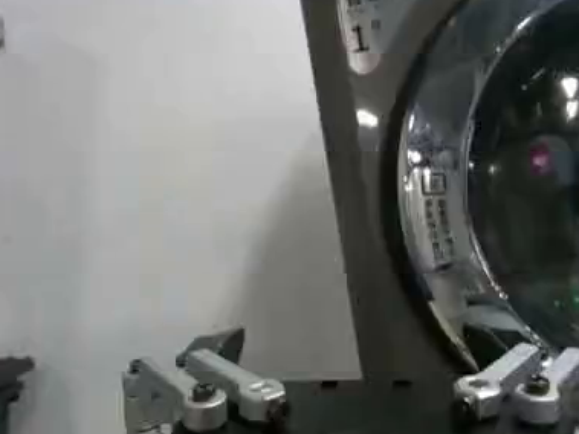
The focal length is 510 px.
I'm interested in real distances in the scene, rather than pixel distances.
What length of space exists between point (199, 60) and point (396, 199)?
101.4cm

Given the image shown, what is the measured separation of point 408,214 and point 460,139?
0.091m

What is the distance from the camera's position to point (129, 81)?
57.03 inches

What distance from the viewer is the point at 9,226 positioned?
1.493 metres

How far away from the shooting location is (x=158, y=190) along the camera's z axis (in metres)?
1.401

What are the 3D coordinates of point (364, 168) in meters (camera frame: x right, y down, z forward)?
(0.086, -0.055, 0.571)

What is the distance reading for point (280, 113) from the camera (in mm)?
1340

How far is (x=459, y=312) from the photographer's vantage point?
0.487 meters

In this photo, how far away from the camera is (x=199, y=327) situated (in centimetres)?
134.3

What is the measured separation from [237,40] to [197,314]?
2.425ft

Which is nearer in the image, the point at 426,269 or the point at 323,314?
the point at 426,269

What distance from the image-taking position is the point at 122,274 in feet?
4.603

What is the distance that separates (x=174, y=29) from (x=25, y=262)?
0.769m

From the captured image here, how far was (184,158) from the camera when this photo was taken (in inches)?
54.80

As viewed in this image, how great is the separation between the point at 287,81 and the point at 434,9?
2.659 ft

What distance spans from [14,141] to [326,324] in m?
1.032

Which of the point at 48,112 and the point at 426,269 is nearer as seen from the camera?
the point at 426,269

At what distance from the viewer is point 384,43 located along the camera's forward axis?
0.570 m

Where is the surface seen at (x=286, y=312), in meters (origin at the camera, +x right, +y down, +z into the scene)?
(-0.005, 0.244, 1.296)

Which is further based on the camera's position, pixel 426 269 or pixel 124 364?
pixel 124 364

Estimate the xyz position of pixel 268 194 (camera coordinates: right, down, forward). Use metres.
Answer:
(-0.052, -0.058, 1.331)
